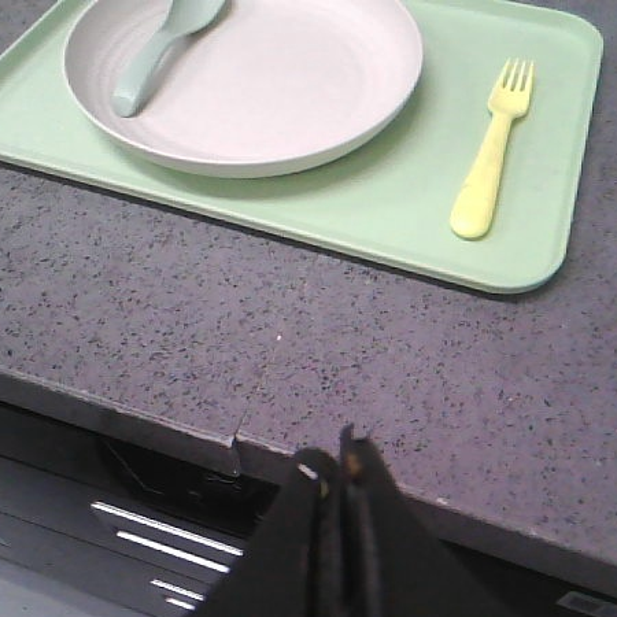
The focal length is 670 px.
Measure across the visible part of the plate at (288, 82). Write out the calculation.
Real span ≈ 20.7 cm
Opposite edges: (69, 89), (413, 89)
Apparent span = 413 - 69 = 344 px
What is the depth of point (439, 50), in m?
0.479
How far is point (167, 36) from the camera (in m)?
0.449
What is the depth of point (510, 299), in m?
0.356
